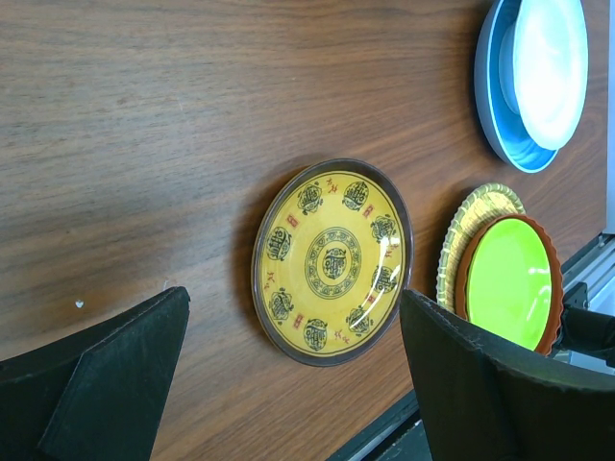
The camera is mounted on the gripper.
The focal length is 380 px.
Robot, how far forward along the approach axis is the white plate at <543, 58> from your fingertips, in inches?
13.7 inches or so.
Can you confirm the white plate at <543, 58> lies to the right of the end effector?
Yes.
